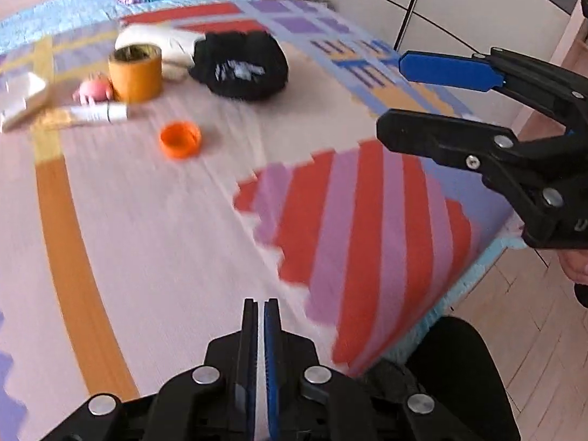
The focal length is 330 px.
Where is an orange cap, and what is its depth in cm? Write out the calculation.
Position in the image: (181, 140)
Endpoints: (159, 140), (202, 140)
Size in the image = 202 − 159 = 43 px
Real size ≈ 3.1 cm
Depth = focal length × real size ÷ size in the image = 330 × 3.1 ÷ 43 = 23.8 cm
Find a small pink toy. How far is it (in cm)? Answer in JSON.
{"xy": [95, 90], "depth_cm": 23.9}
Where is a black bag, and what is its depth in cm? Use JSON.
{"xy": [239, 66], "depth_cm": 24.0}
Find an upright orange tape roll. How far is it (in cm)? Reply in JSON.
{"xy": [136, 74], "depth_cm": 23.8}
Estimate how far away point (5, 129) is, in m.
0.222
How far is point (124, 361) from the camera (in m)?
0.148
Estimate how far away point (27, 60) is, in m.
0.292
